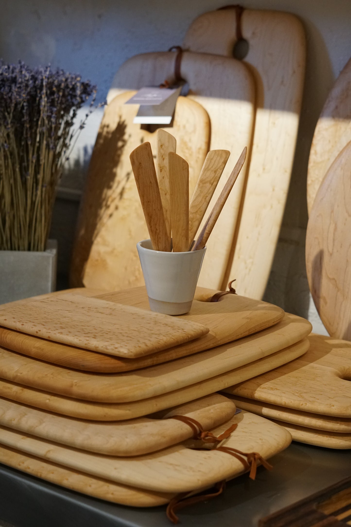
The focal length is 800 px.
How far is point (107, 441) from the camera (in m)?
0.77
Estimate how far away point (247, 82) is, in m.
1.23
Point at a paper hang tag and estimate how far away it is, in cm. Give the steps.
Location: (157, 104)
Edge pixels: (133, 119), (188, 88)
Size in pixels = sqrt((188 - 133)**2 + (119 - 88)**2) = 63 px
Real size ~ 10.1 cm
Distance from the camera = focal length * real size / size in pixels = 800 * 10.1 / 63 = 128.3 cm
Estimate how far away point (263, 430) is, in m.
0.83
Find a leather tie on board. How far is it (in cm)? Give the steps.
Location: (202, 432)
Edge pixels: (169, 418), (228, 437)
Size in pixels = sqrt((228 - 169)**2 + (437 - 418)**2) = 62 px
Real size ~ 6.3 cm
Distance from the camera = focal length * real size / size in pixels = 800 * 6.3 / 62 = 81.3 cm
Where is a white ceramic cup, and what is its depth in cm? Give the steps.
Location: (170, 277)
Edge pixels: (149, 239), (182, 313)
Size in pixels = sqrt((182 - 149)**2 + (313 - 239)**2) = 81 px
Real size ~ 9.3 cm
Distance from the camera = focal length * real size / size in pixels = 800 * 9.3 / 81 = 91.9 cm
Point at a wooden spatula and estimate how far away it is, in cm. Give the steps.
Location: (163, 171)
Edge pixels: (161, 128), (169, 239)
Size in pixels = sqrt((169 - 161)**2 + (239 - 128)**2) = 111 px
Real size ~ 12.9 cm
Distance from the camera = focal length * real size / size in pixels = 800 * 12.9 / 111 = 93.0 cm
